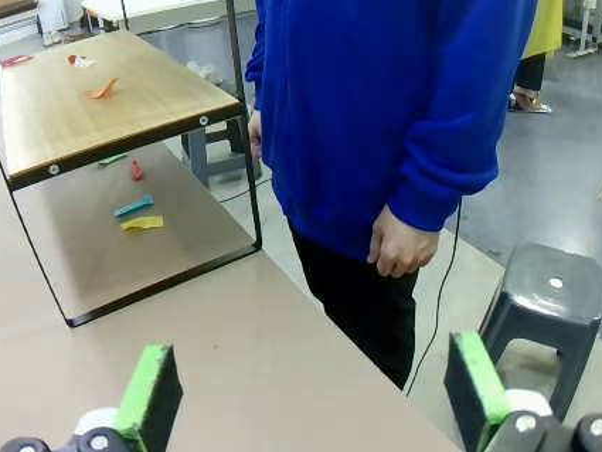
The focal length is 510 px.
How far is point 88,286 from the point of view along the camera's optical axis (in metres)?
0.48

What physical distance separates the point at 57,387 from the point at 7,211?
329mm

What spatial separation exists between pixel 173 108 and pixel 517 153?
2358mm

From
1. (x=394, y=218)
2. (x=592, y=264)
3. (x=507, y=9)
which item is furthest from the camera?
(x=592, y=264)

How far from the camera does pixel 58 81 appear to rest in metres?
0.52

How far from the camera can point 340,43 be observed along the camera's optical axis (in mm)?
512

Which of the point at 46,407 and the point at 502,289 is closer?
the point at 46,407

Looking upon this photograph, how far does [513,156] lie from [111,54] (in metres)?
2.23

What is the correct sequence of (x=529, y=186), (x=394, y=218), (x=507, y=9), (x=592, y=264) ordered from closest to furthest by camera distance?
(x=507, y=9) < (x=394, y=218) < (x=592, y=264) < (x=529, y=186)

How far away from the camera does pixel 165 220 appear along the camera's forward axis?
573 millimetres

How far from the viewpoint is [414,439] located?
1.112 ft

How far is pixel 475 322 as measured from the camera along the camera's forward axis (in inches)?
58.91

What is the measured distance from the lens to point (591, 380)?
50.10 inches

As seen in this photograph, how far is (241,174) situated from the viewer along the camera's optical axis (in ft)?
7.86

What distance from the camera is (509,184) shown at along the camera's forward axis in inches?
85.95

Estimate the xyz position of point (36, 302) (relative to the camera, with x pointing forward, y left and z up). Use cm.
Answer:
(46.4, 26.7, -8.0)

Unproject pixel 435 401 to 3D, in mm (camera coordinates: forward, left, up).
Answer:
(1197, -337, -441)

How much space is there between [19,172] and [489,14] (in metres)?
0.43

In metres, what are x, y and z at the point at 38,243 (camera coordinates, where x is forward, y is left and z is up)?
(0.545, 0.308, -0.022)

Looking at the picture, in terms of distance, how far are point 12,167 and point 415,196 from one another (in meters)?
0.40

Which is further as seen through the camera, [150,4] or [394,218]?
[150,4]

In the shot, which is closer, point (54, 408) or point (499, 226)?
point (54, 408)

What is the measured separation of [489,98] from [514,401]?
41.4 centimetres
